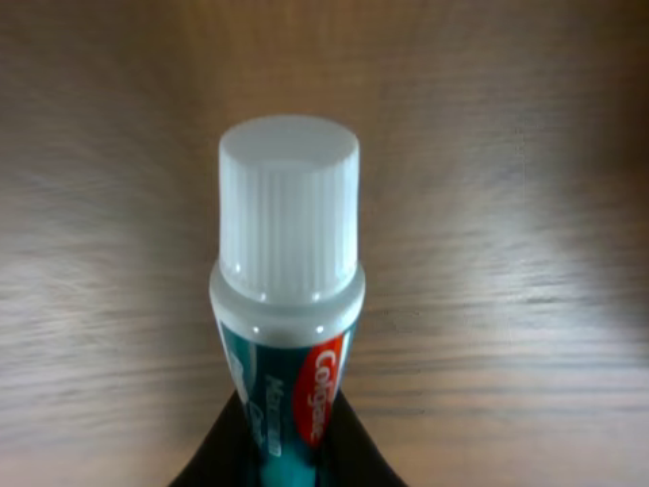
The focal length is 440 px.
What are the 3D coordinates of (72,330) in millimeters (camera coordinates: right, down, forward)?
(-76, 26, 126)

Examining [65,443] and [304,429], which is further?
[65,443]

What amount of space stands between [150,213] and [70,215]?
21 millimetres

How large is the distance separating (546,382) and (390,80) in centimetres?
10.9

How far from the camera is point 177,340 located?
129 millimetres

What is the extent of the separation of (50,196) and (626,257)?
14.8cm

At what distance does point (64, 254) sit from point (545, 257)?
12.7 cm

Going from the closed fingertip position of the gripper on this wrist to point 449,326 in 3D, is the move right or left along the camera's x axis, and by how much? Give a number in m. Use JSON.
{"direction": "right", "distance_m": 0.044}

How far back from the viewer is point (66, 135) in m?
0.10

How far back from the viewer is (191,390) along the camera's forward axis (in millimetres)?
141

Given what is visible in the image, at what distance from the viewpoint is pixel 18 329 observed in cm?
12.4

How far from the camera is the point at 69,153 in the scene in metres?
0.10

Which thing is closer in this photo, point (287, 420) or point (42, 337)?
point (287, 420)

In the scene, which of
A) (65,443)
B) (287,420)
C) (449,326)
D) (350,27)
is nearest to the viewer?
(287,420)

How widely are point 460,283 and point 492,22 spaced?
64 millimetres

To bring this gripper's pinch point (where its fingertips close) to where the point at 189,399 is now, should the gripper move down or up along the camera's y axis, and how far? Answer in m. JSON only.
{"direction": "down", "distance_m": 0.018}

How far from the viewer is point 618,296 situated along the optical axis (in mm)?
126

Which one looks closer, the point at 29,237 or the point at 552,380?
the point at 29,237

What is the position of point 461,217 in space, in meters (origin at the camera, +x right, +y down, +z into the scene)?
(0.034, -0.007, 0.111)

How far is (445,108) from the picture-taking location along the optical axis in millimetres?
97

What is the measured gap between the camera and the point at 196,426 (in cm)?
15.1

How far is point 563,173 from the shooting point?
0.348ft

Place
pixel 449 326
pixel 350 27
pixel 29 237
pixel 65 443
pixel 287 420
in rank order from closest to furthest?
pixel 287 420, pixel 350 27, pixel 29 237, pixel 449 326, pixel 65 443

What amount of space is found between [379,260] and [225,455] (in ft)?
0.22

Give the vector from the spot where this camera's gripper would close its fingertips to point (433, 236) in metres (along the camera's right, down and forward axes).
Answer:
(0.035, -0.036, 0.019)

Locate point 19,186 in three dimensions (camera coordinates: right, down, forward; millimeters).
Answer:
(-74, -14, 101)

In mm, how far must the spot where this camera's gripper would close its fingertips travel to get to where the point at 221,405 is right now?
60
